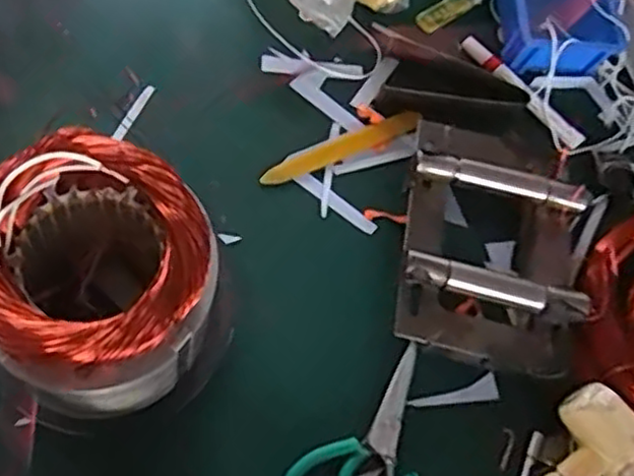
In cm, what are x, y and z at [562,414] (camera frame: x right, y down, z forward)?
(17.1, 12.4, 55.3)

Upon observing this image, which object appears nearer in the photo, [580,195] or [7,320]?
[7,320]

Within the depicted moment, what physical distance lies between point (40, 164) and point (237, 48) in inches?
12.86

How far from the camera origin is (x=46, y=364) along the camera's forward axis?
14.22 inches

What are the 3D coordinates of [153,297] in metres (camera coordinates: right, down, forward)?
(-0.093, 0.033, 0.379)

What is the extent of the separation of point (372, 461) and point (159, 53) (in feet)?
1.305

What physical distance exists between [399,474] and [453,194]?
237 mm

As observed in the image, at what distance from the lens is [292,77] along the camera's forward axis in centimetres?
65.1

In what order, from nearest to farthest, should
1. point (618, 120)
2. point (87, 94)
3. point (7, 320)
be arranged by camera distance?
point (7, 320) → point (87, 94) → point (618, 120)

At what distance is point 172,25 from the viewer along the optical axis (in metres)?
0.645

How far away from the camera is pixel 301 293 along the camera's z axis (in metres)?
0.570

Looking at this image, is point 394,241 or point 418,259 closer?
point 418,259

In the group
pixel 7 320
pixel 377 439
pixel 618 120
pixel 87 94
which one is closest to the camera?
pixel 7 320

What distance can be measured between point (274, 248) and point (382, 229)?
0.314 ft

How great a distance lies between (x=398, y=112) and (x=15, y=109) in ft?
1.176

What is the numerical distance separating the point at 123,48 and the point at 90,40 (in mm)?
32

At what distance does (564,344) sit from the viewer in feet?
1.899

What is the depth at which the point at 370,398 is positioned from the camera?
543mm

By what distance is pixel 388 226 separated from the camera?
607 mm

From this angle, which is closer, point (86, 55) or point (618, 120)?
point (86, 55)

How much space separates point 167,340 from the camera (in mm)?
390

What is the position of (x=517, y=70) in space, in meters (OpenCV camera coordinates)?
(0.192, -0.168, 0.700)

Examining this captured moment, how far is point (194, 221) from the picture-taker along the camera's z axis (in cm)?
38.7
